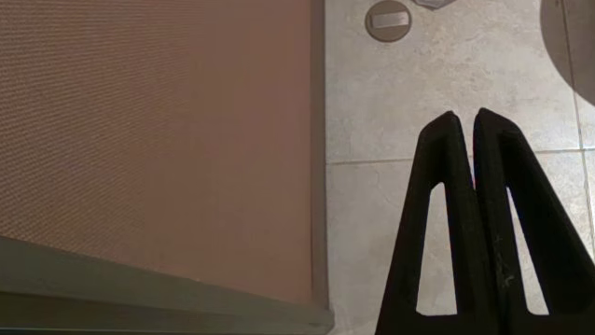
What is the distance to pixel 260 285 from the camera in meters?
0.46

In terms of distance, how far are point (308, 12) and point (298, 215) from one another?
0.24 m

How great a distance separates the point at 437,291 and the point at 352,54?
0.994 feet

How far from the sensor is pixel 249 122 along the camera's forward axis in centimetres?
46.0

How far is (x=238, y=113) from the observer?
0.44m

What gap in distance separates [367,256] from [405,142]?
0.14 meters

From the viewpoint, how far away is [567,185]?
0.64 m

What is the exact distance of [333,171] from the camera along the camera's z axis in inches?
28.16

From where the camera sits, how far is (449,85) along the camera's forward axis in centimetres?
70.5

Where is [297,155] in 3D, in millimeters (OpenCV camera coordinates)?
(2, -12, 596)

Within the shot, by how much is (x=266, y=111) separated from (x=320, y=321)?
0.22 m

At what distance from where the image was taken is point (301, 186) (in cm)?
60.5

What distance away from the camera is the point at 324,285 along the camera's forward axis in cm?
66.4

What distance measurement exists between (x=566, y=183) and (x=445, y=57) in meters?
0.21

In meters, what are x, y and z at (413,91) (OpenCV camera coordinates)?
(0.140, -0.091, 0.714)

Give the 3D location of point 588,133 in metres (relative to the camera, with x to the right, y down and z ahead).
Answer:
(0.334, -0.039, 0.652)

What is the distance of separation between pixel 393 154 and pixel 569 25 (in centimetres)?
26.8

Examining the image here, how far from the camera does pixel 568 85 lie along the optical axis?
2.201ft
